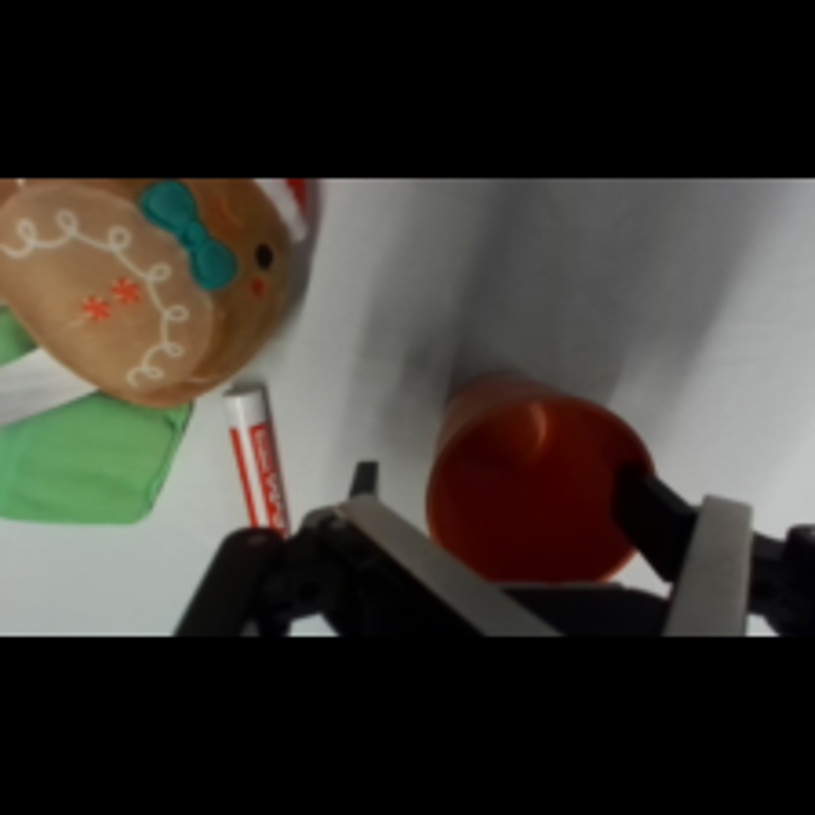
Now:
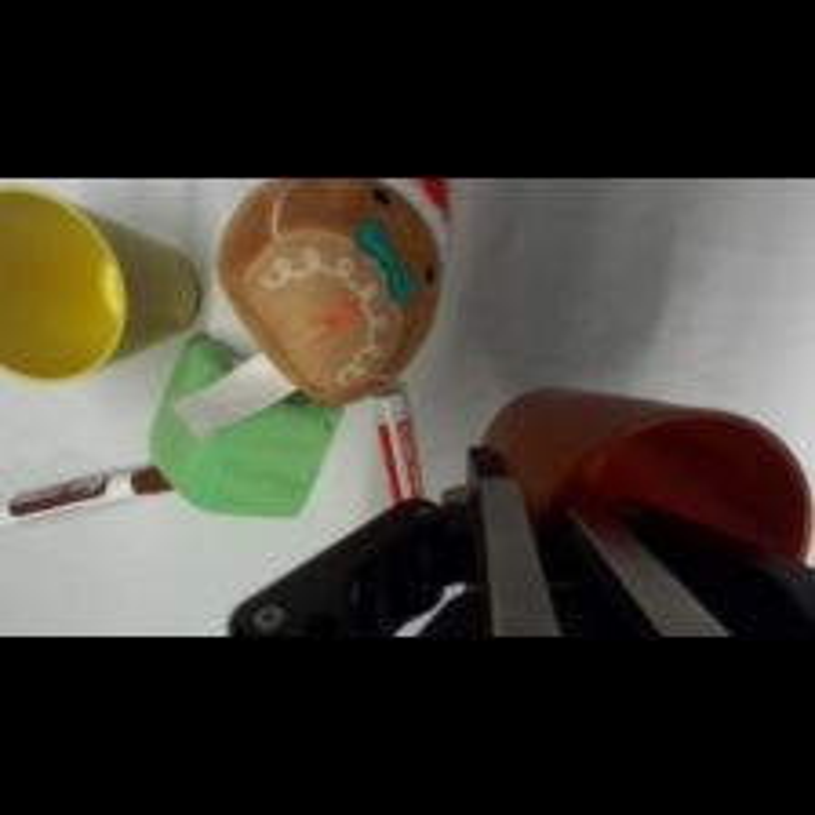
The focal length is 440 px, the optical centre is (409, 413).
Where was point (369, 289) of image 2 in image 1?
[157, 270]
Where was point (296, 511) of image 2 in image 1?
[138, 516]
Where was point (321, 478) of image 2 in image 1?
[170, 481]
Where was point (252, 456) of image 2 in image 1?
[62, 457]
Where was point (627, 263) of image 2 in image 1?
[527, 264]
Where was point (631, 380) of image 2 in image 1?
hidden
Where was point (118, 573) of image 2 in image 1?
out of view
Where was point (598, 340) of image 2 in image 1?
[489, 350]
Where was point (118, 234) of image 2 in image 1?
out of view
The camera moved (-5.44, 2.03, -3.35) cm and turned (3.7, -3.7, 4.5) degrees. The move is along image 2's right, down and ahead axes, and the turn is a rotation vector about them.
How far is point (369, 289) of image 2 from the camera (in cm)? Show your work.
Same point in image 1: (157, 270)
Lens distortion: small
Corrected for the turn = (157, 270) rotated by (-3.7, 3.7, -4.5) degrees = (189, 323)
Disparity in x = 189 - 369 = -180 px
Pixels from centre = 189 - 409 = -220 px
Depth = (focal length * move right - pixels from centre * move ahead) / disparity = (440 * (-5.44) - (-220) * (-3.35)) / (-180) = (-2393.6 - 737) / (-180) = -3130.6 / (-180) = 17.4 cm
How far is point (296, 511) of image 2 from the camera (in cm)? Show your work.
Same point in image 1: (138, 516)
Lens distortion: small
Corrected for the turn = (138, 516) rotated by (-3.7, 3.7, -4.5) degrees = (181, 562)
Disparity in x = 181 - 296 = -115 px
Pixels from centre = 181 - 409 = -228 px
Depth = (focal length * move right - pixels from centre * move ahead) / disparity = (440 * (-5.44) - (-228) * (-3.35)) / (-115) = (-2393.6 - 763.8) / (-115) = -3157.4 / (-115) = 27.5 cm
